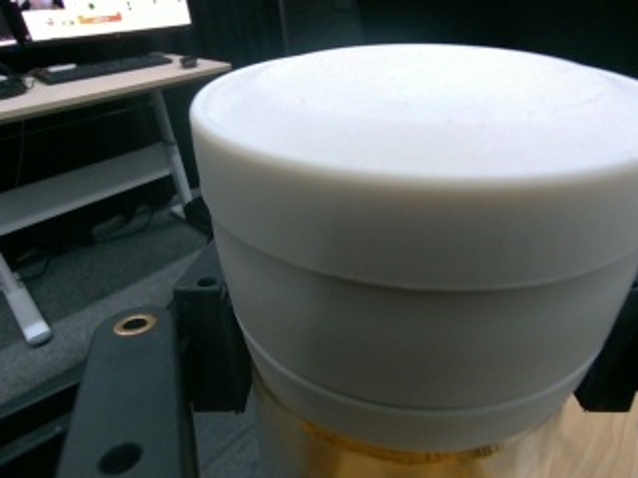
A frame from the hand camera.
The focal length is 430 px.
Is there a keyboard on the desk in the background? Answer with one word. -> Yes
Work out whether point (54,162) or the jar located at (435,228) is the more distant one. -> point (54,162)
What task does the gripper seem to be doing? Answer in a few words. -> Gripping a lidded container
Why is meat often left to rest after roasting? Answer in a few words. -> To keep it juicy
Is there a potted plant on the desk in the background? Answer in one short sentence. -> No, there is no potted plant on the desk.
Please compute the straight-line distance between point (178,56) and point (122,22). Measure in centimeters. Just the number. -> 20
